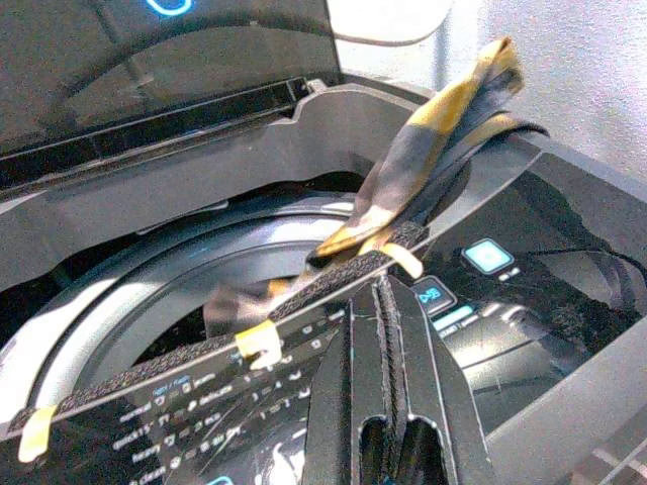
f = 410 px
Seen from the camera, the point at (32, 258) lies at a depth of 38.5 cm.
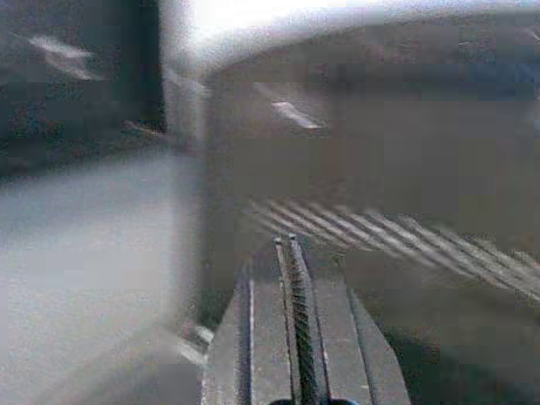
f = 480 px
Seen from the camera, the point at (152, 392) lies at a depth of 45.7 cm.
